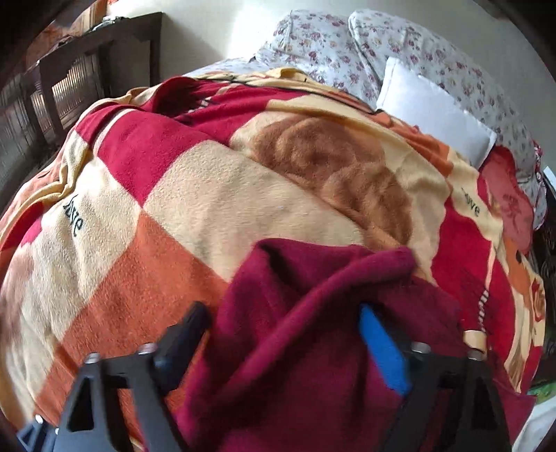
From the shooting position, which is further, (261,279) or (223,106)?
(223,106)

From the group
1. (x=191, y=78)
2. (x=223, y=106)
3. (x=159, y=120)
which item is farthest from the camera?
(x=191, y=78)

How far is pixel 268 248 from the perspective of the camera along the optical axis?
10.0 cm

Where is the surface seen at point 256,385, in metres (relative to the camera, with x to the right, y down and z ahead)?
(-0.010, 0.062, 0.081)

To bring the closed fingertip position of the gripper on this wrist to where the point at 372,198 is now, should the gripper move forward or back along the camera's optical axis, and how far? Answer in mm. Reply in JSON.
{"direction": "forward", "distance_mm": 55}

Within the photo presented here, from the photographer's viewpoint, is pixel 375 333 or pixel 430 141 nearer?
pixel 375 333

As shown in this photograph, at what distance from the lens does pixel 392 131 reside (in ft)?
0.660

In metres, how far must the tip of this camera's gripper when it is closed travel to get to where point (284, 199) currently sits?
0.066

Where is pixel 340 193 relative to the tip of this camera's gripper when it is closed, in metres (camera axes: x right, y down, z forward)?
(0.051, -0.083, 0.048)

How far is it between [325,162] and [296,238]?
0.093m

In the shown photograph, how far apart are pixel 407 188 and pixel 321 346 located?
0.618 feet

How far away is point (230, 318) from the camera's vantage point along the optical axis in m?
0.096

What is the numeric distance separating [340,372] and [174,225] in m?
0.124

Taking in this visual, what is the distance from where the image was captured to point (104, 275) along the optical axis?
11.3 centimetres

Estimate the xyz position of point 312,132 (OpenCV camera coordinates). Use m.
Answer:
(0.030, -0.106, 0.177)

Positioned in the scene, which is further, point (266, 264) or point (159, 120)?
point (159, 120)

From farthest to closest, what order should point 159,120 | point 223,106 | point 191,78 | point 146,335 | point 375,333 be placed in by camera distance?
1. point 191,78
2. point 223,106
3. point 159,120
4. point 146,335
5. point 375,333

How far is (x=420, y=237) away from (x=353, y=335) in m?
0.164

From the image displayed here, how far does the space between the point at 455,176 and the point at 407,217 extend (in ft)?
0.591

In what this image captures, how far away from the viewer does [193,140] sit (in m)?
0.137

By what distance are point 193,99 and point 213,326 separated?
0.298m

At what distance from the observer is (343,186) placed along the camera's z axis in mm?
179

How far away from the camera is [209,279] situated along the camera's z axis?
11.7 cm

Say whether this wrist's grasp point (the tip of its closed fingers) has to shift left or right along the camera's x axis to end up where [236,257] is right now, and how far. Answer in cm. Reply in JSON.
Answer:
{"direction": "left", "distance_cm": 2.5}

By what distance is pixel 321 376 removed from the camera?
0.086 m

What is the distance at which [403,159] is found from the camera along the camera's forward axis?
0.635 ft

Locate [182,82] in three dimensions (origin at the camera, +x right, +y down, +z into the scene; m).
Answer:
(-0.150, -0.255, 0.233)
